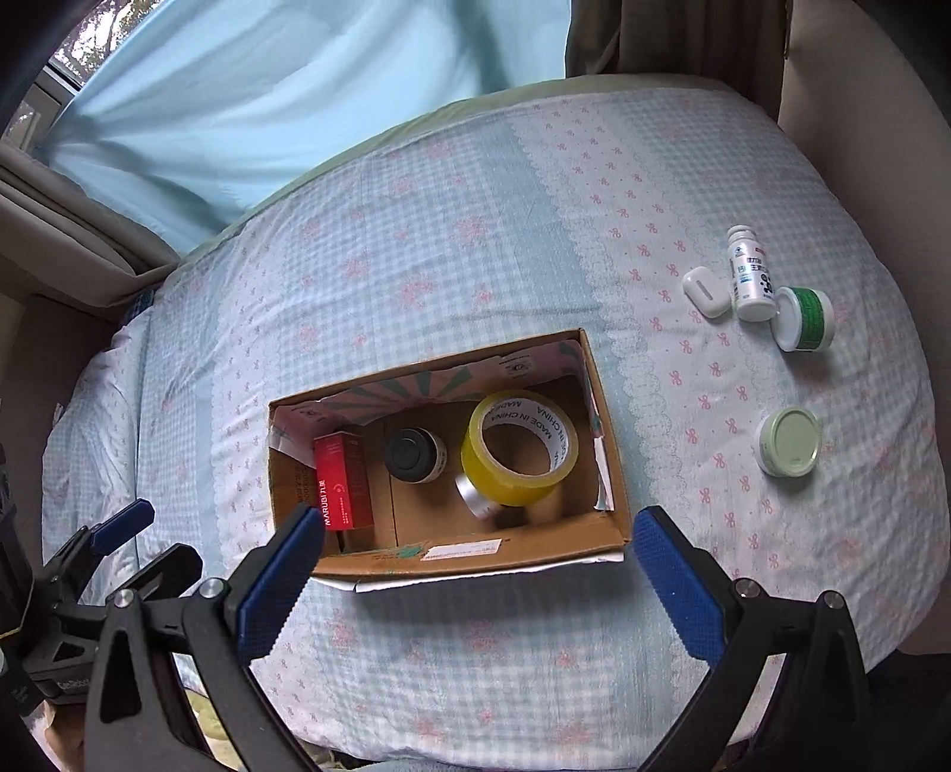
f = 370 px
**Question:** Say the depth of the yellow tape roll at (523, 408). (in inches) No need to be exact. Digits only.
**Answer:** 13

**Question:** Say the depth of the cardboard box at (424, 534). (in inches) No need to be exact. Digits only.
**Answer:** 14

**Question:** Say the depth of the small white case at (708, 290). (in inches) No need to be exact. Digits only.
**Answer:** 12

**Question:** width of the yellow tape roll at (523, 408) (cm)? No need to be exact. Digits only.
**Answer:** 9

